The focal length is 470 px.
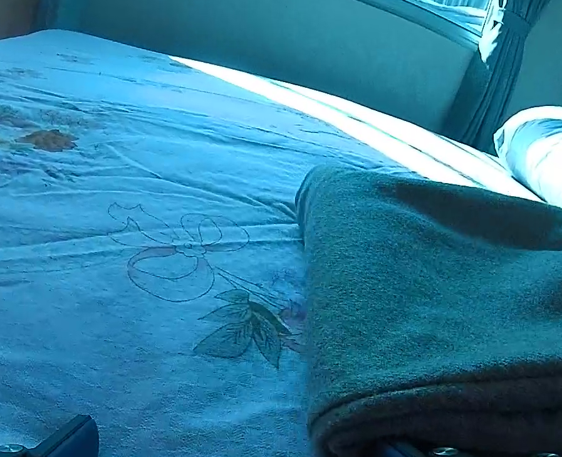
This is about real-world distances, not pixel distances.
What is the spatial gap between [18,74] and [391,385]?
2.269 ft

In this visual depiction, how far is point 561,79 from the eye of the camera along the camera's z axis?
175.4cm

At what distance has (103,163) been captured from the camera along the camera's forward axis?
373mm

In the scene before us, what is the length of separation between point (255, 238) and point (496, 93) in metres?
1.812

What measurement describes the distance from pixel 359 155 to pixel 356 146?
63 millimetres

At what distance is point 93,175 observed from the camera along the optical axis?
1.128 ft

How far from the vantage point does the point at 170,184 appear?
1.189 feet

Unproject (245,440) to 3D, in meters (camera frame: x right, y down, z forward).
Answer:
(-0.011, 0.071, 0.147)

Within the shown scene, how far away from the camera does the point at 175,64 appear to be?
1.093 m

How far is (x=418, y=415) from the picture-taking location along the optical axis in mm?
117

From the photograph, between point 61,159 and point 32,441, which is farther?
point 61,159

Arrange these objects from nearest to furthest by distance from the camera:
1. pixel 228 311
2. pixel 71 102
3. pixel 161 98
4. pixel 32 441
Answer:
1. pixel 32 441
2. pixel 228 311
3. pixel 71 102
4. pixel 161 98

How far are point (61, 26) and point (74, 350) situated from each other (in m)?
1.643

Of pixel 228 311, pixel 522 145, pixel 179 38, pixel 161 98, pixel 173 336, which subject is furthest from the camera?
pixel 179 38

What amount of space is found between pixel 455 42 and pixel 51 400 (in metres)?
2.030

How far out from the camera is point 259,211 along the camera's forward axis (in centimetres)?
36.2

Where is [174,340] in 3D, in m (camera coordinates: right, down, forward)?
(-0.044, 0.045, 0.185)

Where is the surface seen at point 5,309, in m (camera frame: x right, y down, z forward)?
(-0.114, 0.030, 0.168)

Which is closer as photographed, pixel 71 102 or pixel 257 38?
pixel 71 102

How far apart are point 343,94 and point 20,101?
4.811 feet

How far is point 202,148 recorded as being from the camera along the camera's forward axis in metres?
0.470

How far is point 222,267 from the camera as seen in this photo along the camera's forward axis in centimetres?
25.7

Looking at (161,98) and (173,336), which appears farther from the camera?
(161,98)
